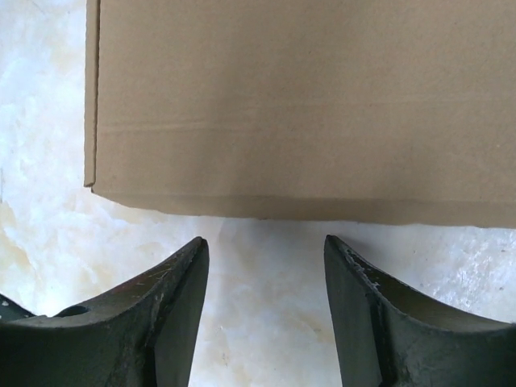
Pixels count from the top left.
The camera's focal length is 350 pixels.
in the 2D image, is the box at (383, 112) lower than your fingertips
No.
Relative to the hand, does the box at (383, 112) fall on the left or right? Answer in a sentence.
Aligning the TCP with the box at (383, 112) requires a shift to the right.
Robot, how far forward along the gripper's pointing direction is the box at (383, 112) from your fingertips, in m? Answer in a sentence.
Projected onto the approach axis, the distance from the fingertips to the box at (383, 112) comes to 0.014 m.
